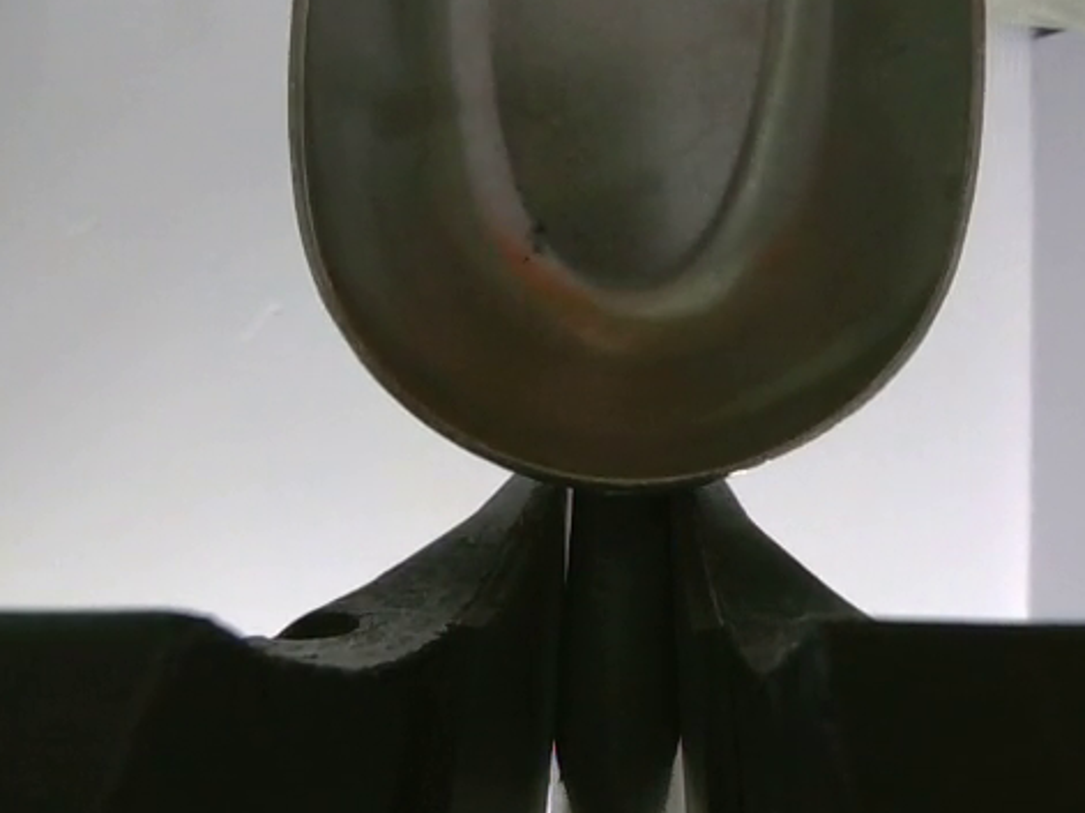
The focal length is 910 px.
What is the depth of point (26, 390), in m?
0.34
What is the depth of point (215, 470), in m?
0.38
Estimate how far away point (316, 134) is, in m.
0.11
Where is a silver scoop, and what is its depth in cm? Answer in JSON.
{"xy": [639, 56], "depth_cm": 12.7}
